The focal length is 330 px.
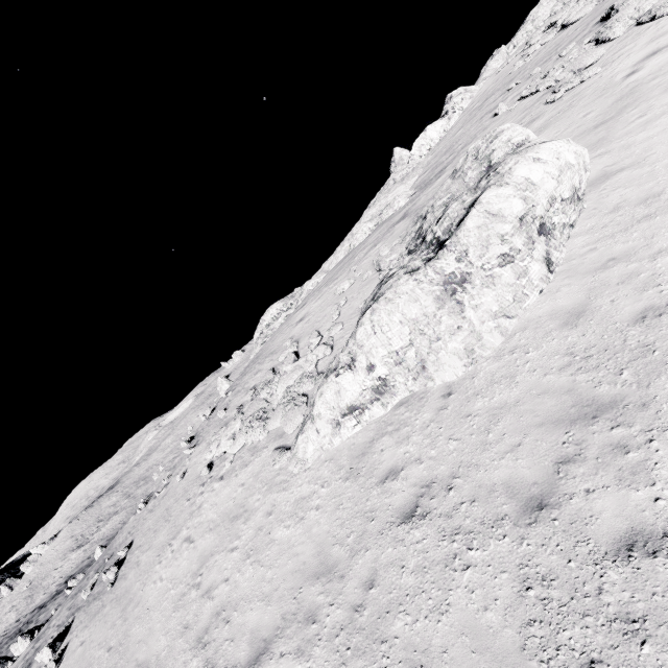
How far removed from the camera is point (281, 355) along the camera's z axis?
645 inches

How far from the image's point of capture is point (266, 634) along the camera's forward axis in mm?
6465

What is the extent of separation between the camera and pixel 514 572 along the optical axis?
4.54 meters

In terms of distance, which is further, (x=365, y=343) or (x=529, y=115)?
(x=529, y=115)

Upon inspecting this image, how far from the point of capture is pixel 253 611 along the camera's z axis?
23.4ft

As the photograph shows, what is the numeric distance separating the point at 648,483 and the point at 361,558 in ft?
15.3

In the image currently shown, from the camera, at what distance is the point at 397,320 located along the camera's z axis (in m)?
8.80

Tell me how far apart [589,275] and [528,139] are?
7266 millimetres

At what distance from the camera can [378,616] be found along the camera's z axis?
5.30 m

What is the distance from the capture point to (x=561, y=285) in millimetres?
8023

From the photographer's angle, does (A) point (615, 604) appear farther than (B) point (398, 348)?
No

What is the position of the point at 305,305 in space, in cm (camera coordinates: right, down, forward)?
(-189, -189, 2197)

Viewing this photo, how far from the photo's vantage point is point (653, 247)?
278 inches

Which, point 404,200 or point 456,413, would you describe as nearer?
point 456,413

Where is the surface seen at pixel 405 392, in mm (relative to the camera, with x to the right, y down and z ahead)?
(1890, 1559, 8828)

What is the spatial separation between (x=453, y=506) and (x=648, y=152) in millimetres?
11132

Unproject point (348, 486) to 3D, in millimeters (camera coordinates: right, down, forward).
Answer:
(336, 3646, 7965)

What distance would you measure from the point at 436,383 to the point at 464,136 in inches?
830

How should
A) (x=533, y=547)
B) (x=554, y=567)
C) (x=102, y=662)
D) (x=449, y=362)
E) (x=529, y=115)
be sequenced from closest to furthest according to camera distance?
(x=554, y=567), (x=533, y=547), (x=449, y=362), (x=102, y=662), (x=529, y=115)

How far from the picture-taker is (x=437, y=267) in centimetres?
894

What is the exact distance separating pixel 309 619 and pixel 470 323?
22.9 ft

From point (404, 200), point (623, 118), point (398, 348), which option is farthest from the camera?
point (404, 200)

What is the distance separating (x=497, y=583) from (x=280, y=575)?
4798 millimetres
